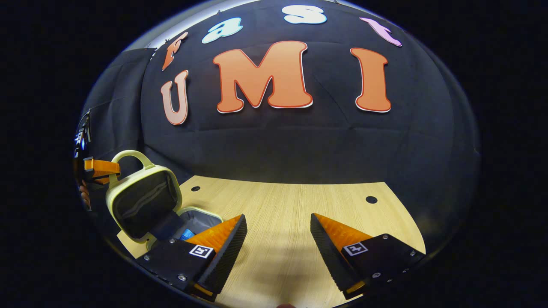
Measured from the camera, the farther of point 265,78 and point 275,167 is point 275,167.
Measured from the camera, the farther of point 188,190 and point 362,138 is point 188,190.
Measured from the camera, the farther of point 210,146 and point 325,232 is point 210,146.
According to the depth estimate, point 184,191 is 592 millimetres from the camera.
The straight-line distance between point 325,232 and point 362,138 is 469 millimetres.
